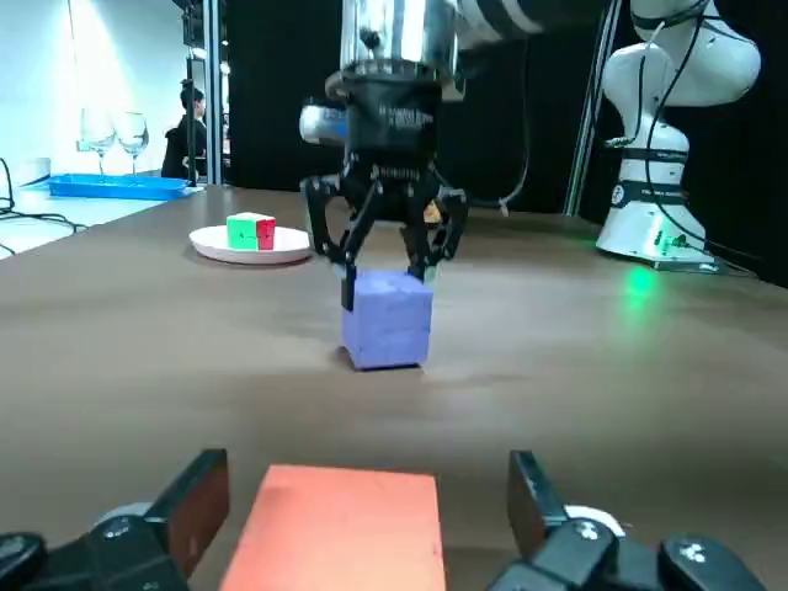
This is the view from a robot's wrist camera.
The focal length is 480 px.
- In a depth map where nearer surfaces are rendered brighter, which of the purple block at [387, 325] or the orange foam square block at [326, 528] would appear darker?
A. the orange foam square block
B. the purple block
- B. the purple block
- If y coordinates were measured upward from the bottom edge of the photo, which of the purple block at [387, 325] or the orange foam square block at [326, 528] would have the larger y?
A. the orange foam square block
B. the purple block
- B. the purple block
